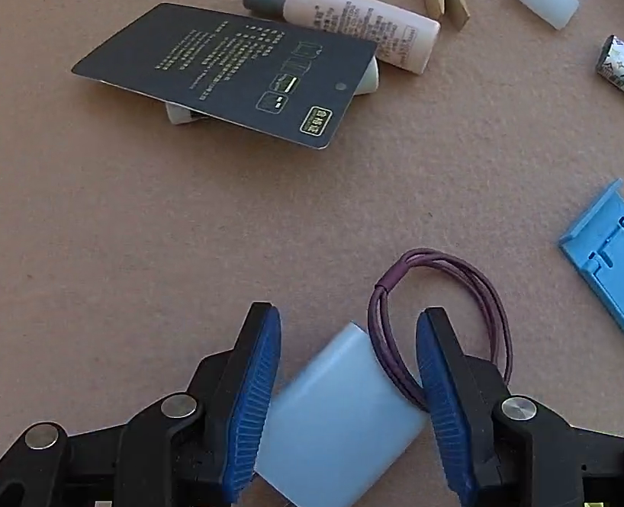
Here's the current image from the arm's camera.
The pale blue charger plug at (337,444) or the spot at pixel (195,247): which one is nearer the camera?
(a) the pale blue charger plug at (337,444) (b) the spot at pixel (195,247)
a
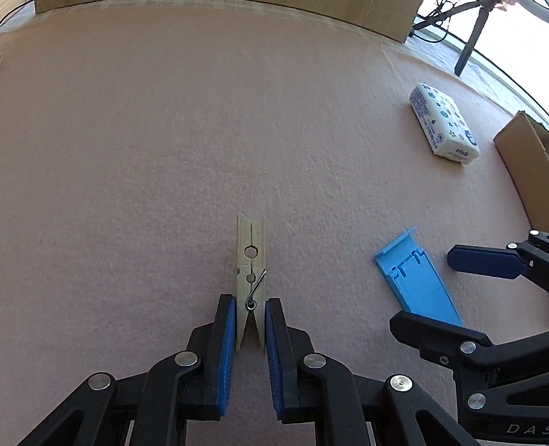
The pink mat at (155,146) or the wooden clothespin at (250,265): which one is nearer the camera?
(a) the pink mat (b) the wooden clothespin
b
